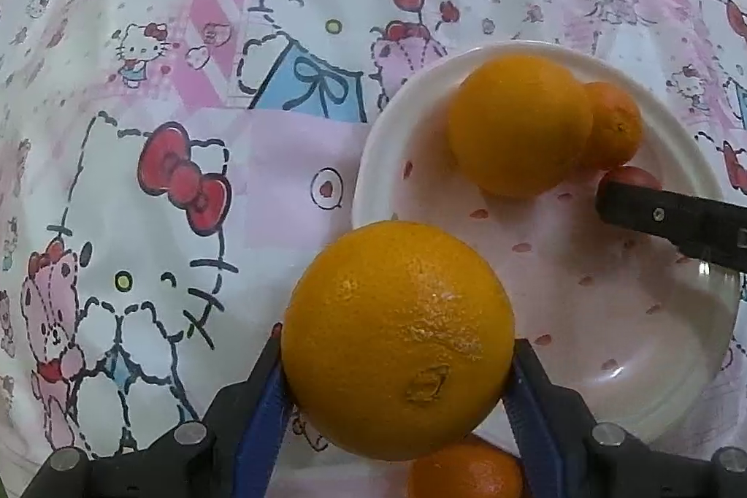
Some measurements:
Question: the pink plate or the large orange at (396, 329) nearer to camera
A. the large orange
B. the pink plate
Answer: A.

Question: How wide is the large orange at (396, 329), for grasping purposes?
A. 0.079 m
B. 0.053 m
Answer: B.

